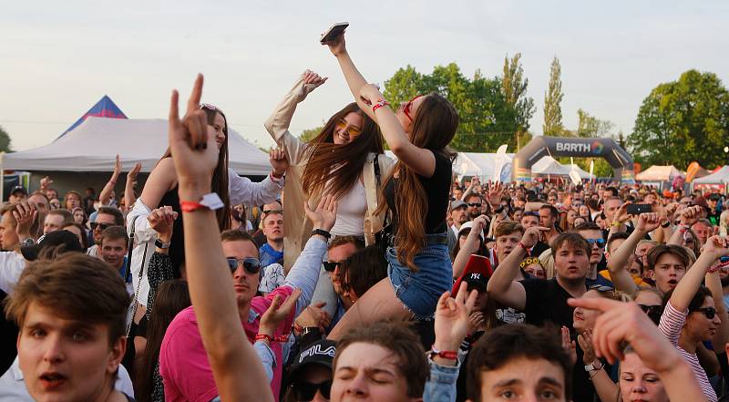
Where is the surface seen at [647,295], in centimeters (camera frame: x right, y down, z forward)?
(187, 62, 503)

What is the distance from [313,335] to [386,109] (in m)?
1.23

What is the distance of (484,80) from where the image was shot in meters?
72.1

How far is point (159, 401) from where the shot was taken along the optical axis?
11.2 feet

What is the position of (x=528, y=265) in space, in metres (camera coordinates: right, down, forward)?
(1.38, 0.55, 6.45)

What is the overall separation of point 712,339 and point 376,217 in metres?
2.62

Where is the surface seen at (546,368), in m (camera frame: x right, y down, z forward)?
(0.57, 0.53, 2.40)

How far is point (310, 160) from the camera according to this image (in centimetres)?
448

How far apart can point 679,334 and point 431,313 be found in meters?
1.55

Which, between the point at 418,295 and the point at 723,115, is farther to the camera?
the point at 723,115

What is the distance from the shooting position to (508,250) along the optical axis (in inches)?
275

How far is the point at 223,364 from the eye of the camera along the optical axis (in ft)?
6.51

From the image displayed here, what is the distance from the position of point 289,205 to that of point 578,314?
1897 millimetres

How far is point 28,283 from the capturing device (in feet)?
7.05

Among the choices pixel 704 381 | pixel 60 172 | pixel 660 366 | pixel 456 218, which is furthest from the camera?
pixel 60 172

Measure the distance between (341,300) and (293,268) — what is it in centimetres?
79

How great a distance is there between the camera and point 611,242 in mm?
7227

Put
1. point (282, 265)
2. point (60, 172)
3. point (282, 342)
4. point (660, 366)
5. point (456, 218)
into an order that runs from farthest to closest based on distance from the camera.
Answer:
point (60, 172)
point (456, 218)
point (282, 265)
point (282, 342)
point (660, 366)

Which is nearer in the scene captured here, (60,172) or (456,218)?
(456,218)

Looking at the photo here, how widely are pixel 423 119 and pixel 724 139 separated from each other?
6746 centimetres

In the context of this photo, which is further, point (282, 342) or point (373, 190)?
point (373, 190)

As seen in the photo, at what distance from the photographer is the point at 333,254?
4.25m

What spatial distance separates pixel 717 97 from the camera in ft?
216
